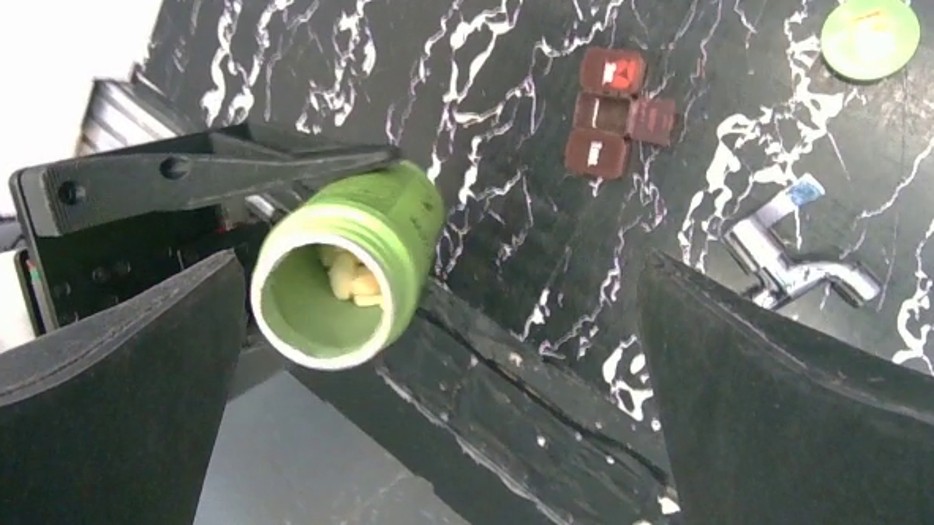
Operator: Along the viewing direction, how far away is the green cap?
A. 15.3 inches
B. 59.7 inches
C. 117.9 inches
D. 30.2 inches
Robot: A
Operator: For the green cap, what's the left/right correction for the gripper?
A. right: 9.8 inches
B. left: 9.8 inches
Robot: A
